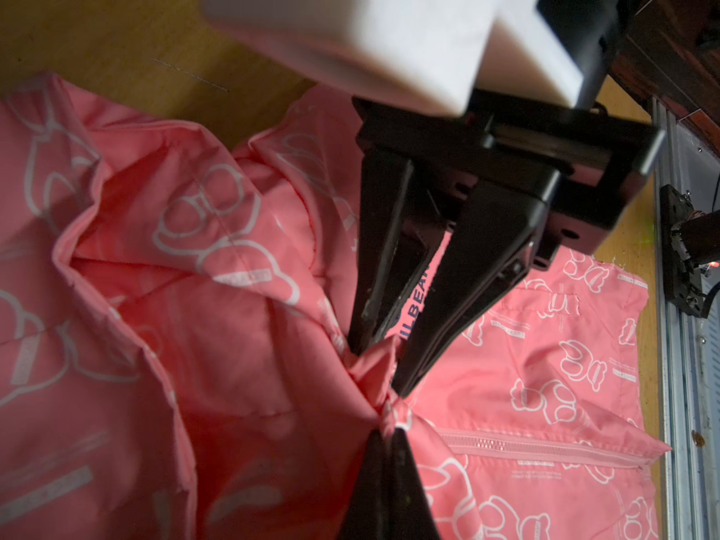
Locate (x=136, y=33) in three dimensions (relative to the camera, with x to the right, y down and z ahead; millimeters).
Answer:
(-162, -161, 229)

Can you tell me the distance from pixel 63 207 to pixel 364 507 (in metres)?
0.167

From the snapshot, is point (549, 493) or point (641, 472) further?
point (641, 472)

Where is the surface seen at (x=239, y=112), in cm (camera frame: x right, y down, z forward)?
(-9.4, -11.6, 24.3)

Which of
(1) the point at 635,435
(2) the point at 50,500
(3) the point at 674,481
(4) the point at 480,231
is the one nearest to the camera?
(4) the point at 480,231

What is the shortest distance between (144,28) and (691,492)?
0.666m

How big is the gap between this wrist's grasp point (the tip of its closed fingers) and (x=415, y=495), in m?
0.029

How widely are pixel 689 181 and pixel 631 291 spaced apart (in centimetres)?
40.6

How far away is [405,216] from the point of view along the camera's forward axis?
0.119 m

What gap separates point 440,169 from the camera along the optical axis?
0.107 meters

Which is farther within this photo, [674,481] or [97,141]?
[674,481]

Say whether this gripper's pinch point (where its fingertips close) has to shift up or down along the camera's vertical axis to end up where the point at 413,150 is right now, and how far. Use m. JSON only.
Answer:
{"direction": "up", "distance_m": 0.091}

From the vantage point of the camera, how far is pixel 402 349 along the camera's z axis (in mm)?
120

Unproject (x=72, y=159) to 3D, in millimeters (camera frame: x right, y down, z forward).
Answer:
(-132, -48, 146)

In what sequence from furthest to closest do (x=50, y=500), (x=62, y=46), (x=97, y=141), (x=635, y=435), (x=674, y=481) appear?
(x=674, y=481)
(x=635, y=435)
(x=62, y=46)
(x=97, y=141)
(x=50, y=500)

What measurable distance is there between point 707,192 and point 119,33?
885 millimetres

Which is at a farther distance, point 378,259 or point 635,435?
point 635,435

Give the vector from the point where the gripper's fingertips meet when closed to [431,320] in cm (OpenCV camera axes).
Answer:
(2.2, -3.2, 1.8)

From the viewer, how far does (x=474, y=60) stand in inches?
2.16

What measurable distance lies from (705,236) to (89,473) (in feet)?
2.184

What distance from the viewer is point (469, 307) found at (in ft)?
0.388

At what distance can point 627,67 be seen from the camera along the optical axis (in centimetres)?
53.1

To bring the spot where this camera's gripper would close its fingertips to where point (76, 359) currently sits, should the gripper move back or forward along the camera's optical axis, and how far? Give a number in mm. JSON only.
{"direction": "forward", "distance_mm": 39}

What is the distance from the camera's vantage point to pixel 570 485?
0.798ft

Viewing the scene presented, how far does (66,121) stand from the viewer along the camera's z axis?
15.2 cm

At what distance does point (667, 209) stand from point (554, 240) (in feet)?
1.732

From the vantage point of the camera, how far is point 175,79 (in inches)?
9.08
